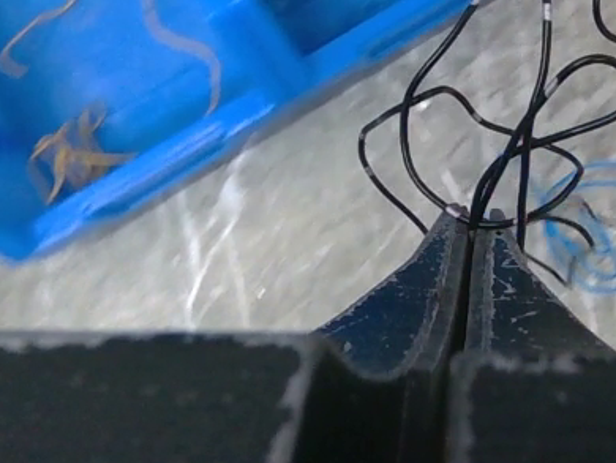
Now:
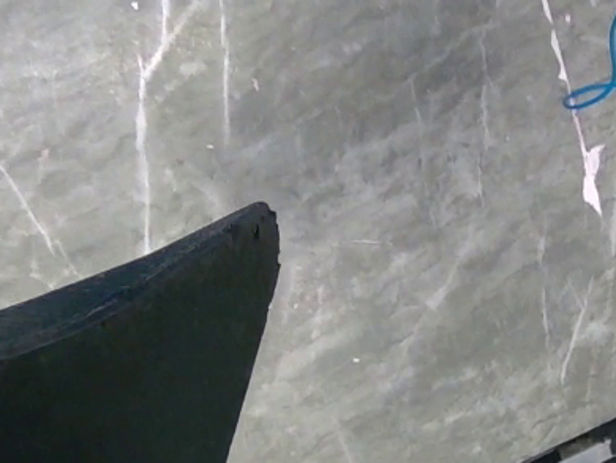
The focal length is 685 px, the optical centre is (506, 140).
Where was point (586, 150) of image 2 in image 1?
hidden
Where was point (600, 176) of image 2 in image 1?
hidden
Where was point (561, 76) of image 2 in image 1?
hidden
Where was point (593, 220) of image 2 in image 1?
hidden
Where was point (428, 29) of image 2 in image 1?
[372, 226]
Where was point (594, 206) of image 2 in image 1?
hidden
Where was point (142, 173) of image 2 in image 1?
hidden
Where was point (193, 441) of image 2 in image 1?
on the gripper
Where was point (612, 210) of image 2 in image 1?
hidden
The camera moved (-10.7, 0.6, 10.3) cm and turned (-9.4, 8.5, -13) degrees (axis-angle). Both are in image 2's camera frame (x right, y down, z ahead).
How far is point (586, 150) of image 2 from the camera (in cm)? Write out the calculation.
Match in image 1: hidden, so can't triangulate
Depth by eye ≈ 31.2 cm
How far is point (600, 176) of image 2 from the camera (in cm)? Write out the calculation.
Match in image 1: hidden, so can't triangulate
Depth by eye ≈ 31.6 cm
